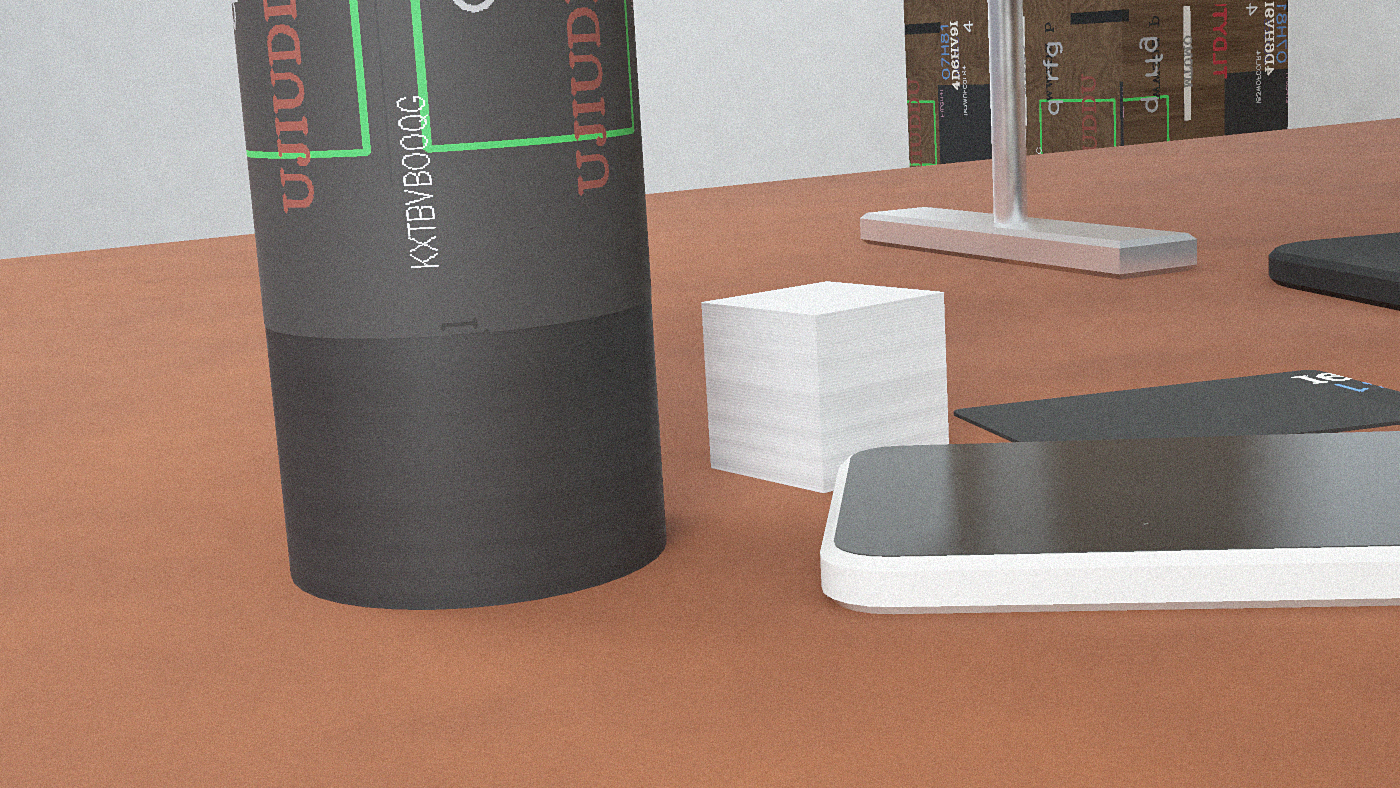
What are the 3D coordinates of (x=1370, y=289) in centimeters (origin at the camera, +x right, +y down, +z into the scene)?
(17.8, -2.8, 48.6)

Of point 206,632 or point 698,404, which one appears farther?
point 698,404

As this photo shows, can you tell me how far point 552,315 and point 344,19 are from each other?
0.164ft

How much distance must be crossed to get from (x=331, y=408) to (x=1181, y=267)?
1.225 ft

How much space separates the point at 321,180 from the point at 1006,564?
0.357 ft

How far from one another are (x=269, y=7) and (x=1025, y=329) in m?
0.272

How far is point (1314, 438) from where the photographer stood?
30.4 cm

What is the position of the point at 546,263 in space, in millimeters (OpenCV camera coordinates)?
(-22, -19, 261)

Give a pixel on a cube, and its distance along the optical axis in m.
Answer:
(822, 378), 0.318 m

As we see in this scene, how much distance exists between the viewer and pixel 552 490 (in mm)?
266

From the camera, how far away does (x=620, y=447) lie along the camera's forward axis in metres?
0.274

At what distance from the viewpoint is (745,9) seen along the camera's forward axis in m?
2.844

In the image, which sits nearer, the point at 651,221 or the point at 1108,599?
the point at 1108,599

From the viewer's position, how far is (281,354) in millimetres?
272

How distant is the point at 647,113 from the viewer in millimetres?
2917

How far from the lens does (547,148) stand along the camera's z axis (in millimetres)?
259

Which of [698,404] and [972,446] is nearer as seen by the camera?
[972,446]

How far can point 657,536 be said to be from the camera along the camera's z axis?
28.6 centimetres
